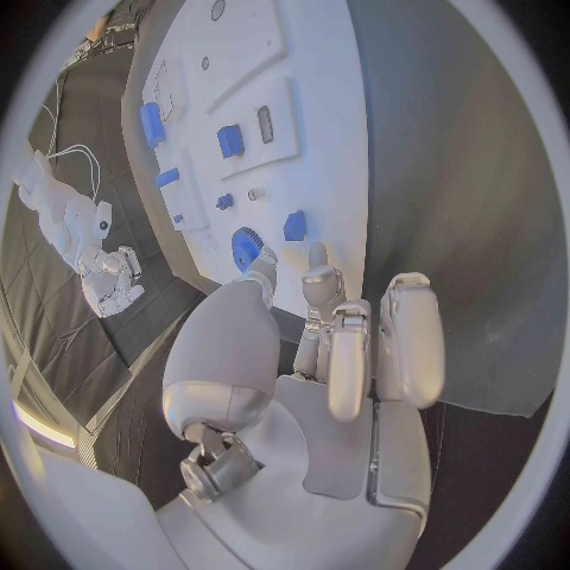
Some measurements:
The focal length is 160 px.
Where along the depth axis is the gear, counting from the camera? Give it in m. Format: JSON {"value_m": 0.190}
What distance separates the spot at column 146, row 282 from the camera? Give it in m. Format: JSON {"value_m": 0.902}
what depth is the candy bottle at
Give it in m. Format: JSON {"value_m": null}
From where this photo was taken, how far away is the spot at column 302, row 211? Give it in m. Format: JSON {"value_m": 0.139}
